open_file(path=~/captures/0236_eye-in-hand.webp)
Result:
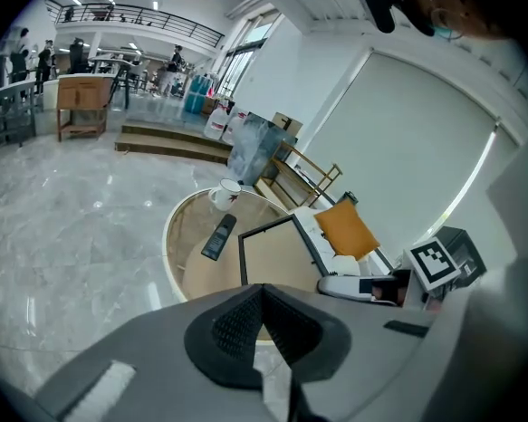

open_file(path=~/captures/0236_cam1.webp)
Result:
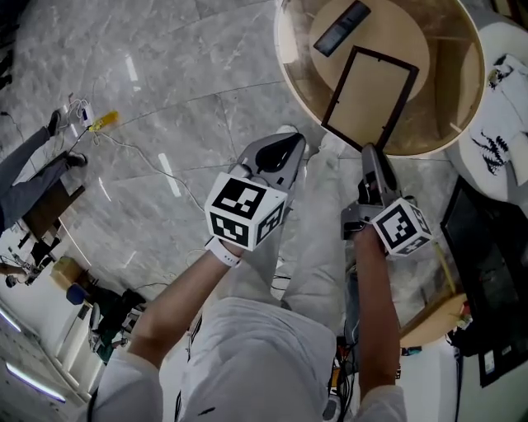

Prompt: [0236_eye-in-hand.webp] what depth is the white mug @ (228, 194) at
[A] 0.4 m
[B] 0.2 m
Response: A

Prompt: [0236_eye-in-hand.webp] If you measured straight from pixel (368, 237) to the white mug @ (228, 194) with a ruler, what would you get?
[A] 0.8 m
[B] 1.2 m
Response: B

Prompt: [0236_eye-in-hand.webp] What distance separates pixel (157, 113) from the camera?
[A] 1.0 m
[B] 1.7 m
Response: B

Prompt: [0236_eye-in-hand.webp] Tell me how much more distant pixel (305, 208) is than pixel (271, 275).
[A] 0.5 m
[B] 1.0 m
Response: B

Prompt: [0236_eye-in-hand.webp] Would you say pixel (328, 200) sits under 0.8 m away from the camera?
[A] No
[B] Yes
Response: A

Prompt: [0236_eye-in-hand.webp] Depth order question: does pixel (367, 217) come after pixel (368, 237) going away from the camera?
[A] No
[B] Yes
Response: B

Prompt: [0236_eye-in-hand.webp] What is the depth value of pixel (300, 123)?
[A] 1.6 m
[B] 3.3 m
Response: A

